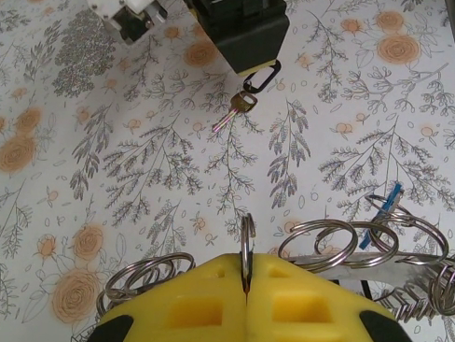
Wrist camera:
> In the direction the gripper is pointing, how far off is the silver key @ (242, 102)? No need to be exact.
0.26 m
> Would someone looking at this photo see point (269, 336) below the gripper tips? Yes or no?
yes
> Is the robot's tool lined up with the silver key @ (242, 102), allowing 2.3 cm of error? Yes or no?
no
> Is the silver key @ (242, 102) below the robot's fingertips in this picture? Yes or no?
no
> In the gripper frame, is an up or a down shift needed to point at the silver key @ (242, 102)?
down
